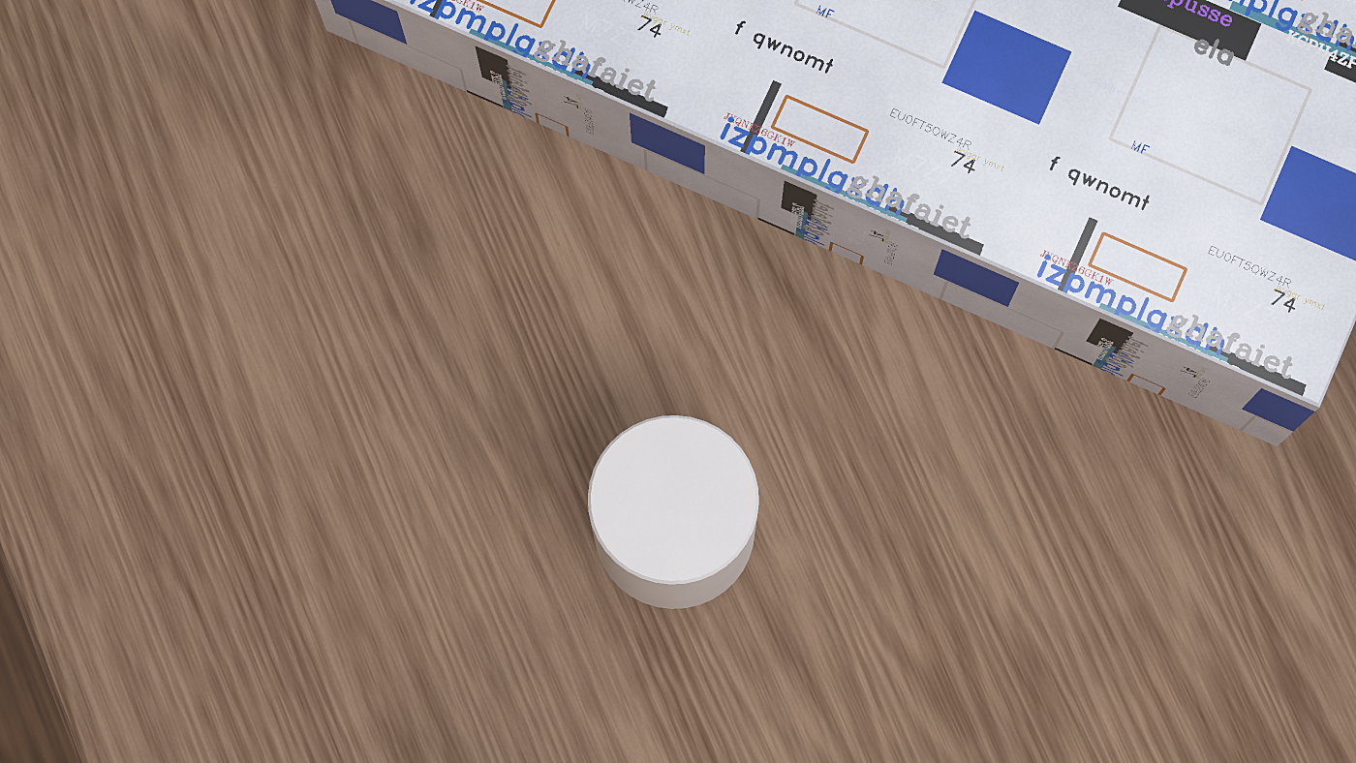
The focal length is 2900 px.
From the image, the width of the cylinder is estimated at 4.4 centimetres.
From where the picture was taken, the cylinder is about 75.3 centimetres away.
